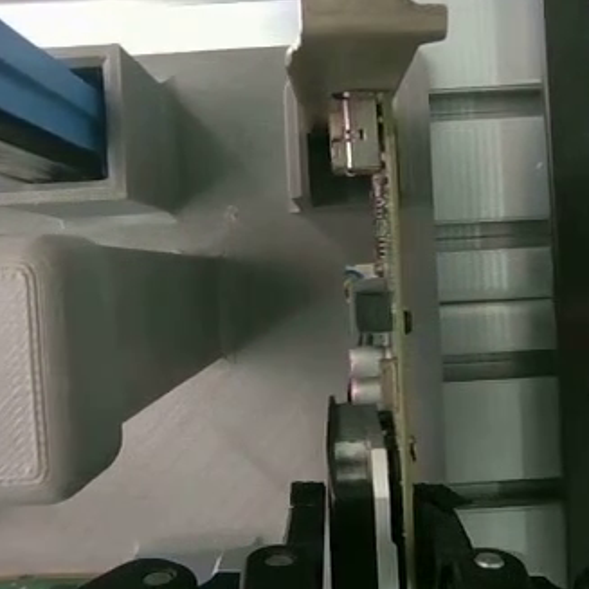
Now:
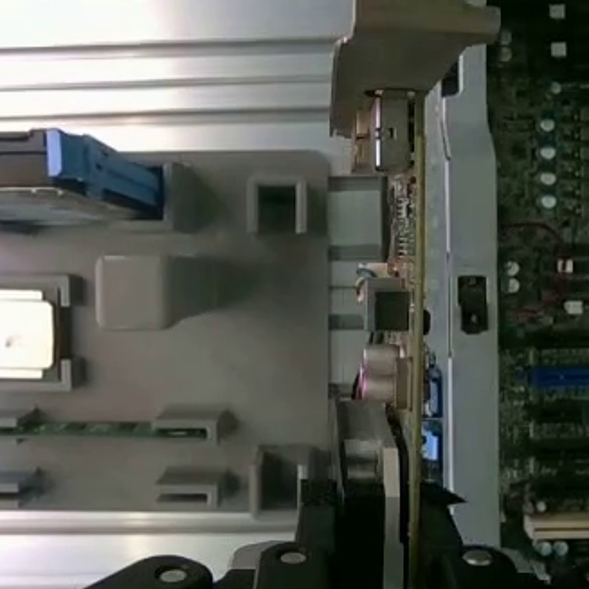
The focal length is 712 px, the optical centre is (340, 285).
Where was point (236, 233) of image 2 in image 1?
[263, 205]
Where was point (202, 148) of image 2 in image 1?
[188, 50]
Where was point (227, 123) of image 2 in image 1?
[233, 0]
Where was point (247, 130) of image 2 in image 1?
[272, 11]
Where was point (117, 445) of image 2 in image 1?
out of view
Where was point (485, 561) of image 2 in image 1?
on the gripper
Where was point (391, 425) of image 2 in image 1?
on the gripper
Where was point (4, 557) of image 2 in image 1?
out of view
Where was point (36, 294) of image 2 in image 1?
out of view
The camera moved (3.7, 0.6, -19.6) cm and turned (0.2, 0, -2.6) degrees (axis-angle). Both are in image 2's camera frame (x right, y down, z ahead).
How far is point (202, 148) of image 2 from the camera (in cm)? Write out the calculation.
In image 1: (188, 50)
Lens distortion: small
Corrected for the turn = (188, 50) rotated by (-0.2, 0, 2.6) degrees = (199, 46)
Disparity in y = 46 - 148 = -102 px
Pixels from centre = 46 - 285 = -239 px
Depth = (focal length * move down - pixels from centre * move ahead) / disparity = (712 * 0.6 - (-239) * (-19.6)) / (-102) = (427.2 - 4684.4) / (-102) = -4257.2 / (-102) = 41.7 cm
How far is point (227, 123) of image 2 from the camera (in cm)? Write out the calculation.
In image 1: (233, 0)
Lens distortion: small
Corrected for the turn = (233, 0) rotated by (-0.2, 0, 2.6) degrees = (246, -2)
Disparity in y = -2 - 123 = -125 px
Pixels from centre = -2 - 285 = -287 px
Depth = (focal length * move down - pixels from centre * move ahead) / disparity = (712 * 0.6 - (-287) * (-19.6)) / (-125) = (427.2 - 5625.2) / (-125) = -5198 / (-125) = 41.6 cm
